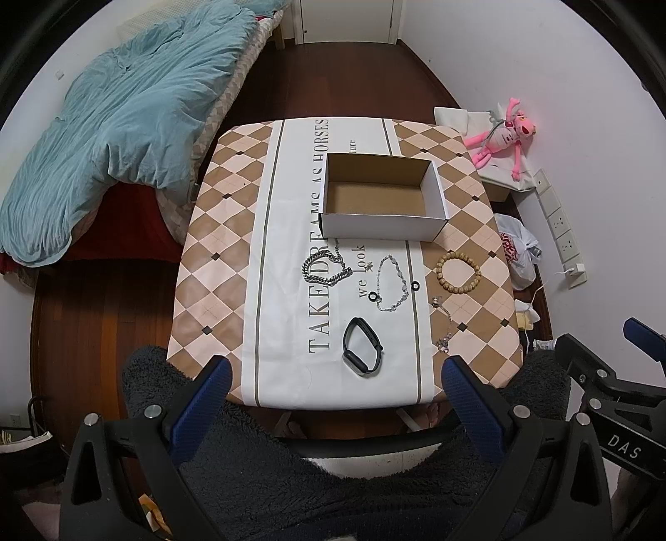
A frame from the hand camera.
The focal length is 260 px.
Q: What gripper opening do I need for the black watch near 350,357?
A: 53 mm.
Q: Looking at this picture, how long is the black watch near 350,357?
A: 77 mm.
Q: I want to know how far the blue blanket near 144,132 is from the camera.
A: 332 mm.
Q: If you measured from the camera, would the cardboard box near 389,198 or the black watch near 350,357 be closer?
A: The black watch.
